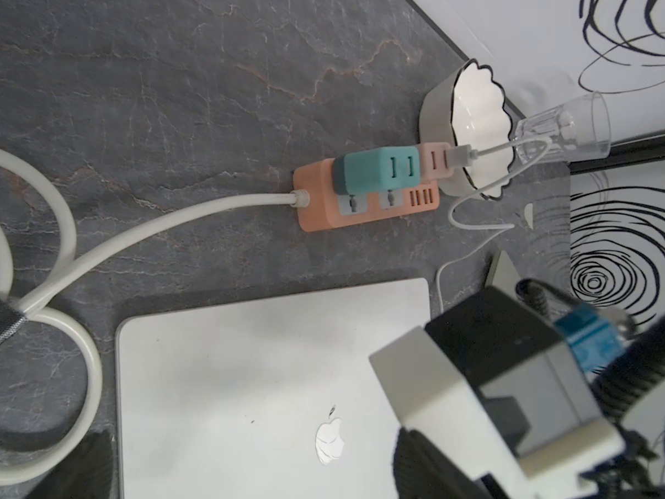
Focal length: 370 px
**Could you figure out which of the point at [345, 267] and the point at [406, 457] is farther away? Use a full sentence.**
For the point at [345, 267] versus the point at [406, 457], the deeper object is the point at [345, 267].

**Is the point at [175, 180] more remote from the camera than the point at [316, 323]? (Y/N)**
N

**Please tell me the depth of the point at [531, 95] as seen from the camera. [mm] Use a full sentence.**
The photo places the point at [531, 95] at a depth of 665mm.

**what is distance between the point at [531, 95] and the point at [406, 457]
[mm] Use a full sentence.**
The distance from the point at [531, 95] to the point at [406, 457] is 695mm.

**Length of the straight line joining the point at [136, 267] and the point at [511, 13] (mm)? Use a full sentence.**
distance from the point at [136, 267] to the point at [511, 13] is roughly 534mm

